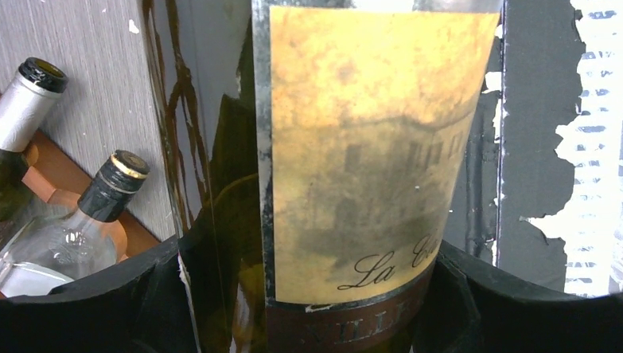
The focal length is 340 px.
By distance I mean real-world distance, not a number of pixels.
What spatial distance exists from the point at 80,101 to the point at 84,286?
10.38 inches

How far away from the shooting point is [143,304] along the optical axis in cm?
7.8

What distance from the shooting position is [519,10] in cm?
20.7

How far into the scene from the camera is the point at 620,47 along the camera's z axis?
20.0 centimetres

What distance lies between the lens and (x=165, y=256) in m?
0.096

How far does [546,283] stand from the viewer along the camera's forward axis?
229 millimetres

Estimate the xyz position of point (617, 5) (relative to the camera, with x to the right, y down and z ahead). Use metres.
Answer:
(0.175, -0.098, 0.197)

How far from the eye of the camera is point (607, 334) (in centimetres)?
4.3

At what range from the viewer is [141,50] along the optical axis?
0.262 metres

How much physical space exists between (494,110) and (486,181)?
0.046 metres

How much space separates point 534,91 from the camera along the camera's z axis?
21.2 cm

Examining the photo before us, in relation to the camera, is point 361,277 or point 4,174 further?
point 4,174

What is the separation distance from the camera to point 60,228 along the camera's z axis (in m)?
0.246

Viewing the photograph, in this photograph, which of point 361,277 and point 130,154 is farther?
point 130,154

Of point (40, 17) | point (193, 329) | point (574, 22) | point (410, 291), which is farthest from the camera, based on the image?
point (40, 17)

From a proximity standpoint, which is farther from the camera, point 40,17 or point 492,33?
point 40,17

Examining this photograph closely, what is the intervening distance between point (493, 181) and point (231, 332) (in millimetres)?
204

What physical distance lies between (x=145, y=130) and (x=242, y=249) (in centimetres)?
24.3

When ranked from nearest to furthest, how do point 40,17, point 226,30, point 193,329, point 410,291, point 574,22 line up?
point 226,30 → point 410,291 → point 193,329 → point 574,22 → point 40,17

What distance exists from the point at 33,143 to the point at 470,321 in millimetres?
328

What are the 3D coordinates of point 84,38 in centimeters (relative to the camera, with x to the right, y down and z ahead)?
(-17.8, -10.8, 26.9)

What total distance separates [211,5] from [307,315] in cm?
5.9

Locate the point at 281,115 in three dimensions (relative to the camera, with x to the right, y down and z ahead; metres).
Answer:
(-0.005, -0.009, 0.052)
